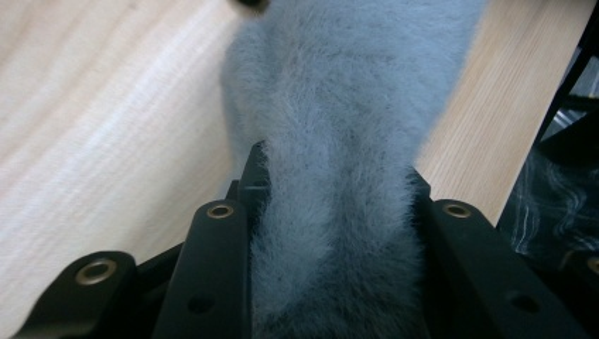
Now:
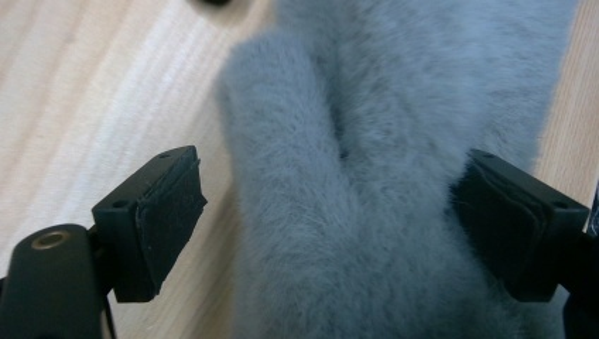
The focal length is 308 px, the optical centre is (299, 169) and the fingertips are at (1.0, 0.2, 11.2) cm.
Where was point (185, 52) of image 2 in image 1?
[217, 34]
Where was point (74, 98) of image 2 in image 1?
[126, 48]
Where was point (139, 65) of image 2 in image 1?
[181, 36]
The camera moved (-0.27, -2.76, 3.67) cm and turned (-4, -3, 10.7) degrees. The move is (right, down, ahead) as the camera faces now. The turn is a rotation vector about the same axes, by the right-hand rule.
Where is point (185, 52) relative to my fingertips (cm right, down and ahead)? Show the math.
Same point in image 1: (217, 34)
Lens distortion: small, but the shift is too small to rely on once the turn is undone
Depth by eye ~ 12.7 cm
Right of the camera = (x - centre x) * depth / focal length = (185 - 299) * 12.7 / 308 = -4.7 cm
Down from the camera = (y - centre y) * depth / focal length = (52 - 169) * 12.7 / 308 = -4.8 cm
From the fingertips = (right, down, depth) - fingertips = (-4.7, -4.8, 12.7) - (1.0, 0.2, 11.2) = (-5.7, -5.0, 1.5) cm
Would the fingertips close on that exact spot? no
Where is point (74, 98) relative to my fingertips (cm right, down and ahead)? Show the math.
Same point in image 1: (126, 48)
Lens distortion: small
With the camera's turn undone = (126, 48) rotated by (4, 3, -10.7) degrees = (121, 60)
Disparity in x = 121 - 74 = 47 px
Pixels from centre = 121 - 299 = -178 px
Depth = (focal length * move right - pixels from centre * move ahead) / disparity = (308 * (-0.27) - (-178) * 3.67) / 47 = (-83.16 - (-653.26)) / 47 = 570.1 / 47 = 12.1 cm
Right of the camera ~ -9.0 cm
Down from the camera ~ -2.9 cm
From the fingertips = (right, down, depth) - fingertips = (-9.0, -2.9, 12.1) - (1.0, 0.2, 11.2) = (-10.0, -3.1, 0.9) cm
Would the fingertips close on that exact spot? no
